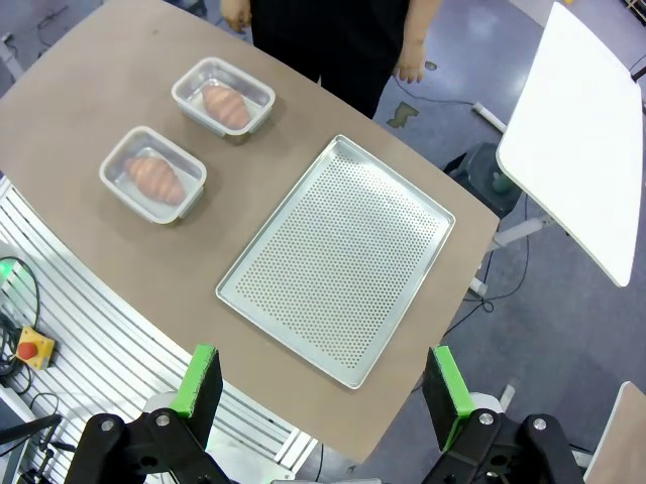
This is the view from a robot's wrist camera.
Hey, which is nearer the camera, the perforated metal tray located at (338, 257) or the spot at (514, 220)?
the perforated metal tray located at (338, 257)
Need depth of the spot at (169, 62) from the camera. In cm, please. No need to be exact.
71 cm
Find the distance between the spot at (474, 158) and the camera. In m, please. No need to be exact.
1.36 m
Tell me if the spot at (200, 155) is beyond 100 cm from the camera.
no
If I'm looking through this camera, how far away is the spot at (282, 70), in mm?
753 mm
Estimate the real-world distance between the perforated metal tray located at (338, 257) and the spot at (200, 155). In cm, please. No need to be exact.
34 cm
